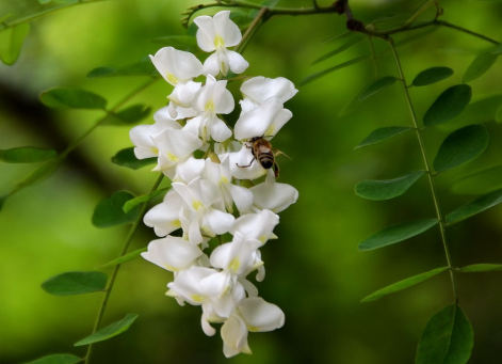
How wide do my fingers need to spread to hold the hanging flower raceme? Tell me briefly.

Just about 5.5 cm.

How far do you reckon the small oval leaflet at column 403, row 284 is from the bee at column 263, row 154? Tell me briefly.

About 6.8 cm.

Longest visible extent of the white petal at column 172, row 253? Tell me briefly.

Looks like 1.9 cm.

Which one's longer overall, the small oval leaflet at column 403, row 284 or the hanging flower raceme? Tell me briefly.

The hanging flower raceme, at its longest.

